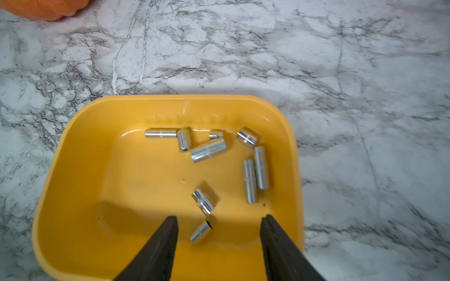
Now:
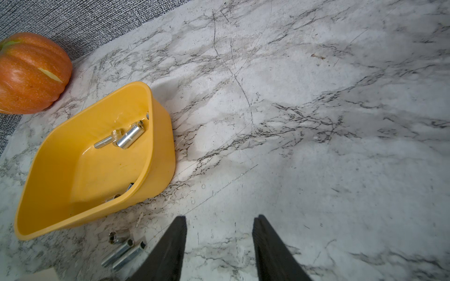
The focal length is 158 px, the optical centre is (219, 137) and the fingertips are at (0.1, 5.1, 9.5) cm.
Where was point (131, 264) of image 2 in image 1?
out of view
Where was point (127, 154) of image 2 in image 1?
[195, 169]
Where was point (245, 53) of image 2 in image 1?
[380, 112]
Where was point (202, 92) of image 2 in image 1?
[314, 136]
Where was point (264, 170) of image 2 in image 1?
out of view
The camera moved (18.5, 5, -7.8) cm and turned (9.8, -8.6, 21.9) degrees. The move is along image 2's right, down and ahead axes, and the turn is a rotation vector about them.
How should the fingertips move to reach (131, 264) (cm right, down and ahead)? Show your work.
Same point in image 1: out of view, so can't triangulate
Estimated depth ≈ 20.6 cm
Right of the camera ≈ -11.5 cm
Down from the camera ≈ 15.5 cm
From the fingertips = (right, down, depth) - fingertips = (-11.5, 15.5, 20.6) - (0.1, 5.1, 9.5) = (-11.6, 10.4, 11.1) cm
If I closed now, would that point be between the fingertips? no
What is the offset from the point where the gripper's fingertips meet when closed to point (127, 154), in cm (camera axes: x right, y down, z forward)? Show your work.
Same point in image 1: (195, 169)
Lens distortion: small
With the camera's turn undone = (195, 169) rotated by (-9.8, 8.6, -21.9) degrees = (237, 200)
Disparity in x = 237 - 127 = 110 px
Pixels from centre = 237 - 219 = 18 px
Depth = (focal length · move right - pixels from centre · move ahead) / disparity = (158 · 18.5 - 18 · (-7.8)) / 110 = (2923 - (-140.4)) / 110 = 3063.4 / 110 = 27.8 cm
Right of the camera ≈ -16.3 cm
Down from the camera ≈ 2.8 cm
From the fingertips = (right, down, depth) - fingertips = (-16.3, 2.8, 27.8) - (0.1, 5.1, 9.5) = (-16.4, -2.3, 18.3) cm
If I closed now, would that point be between the fingertips? no
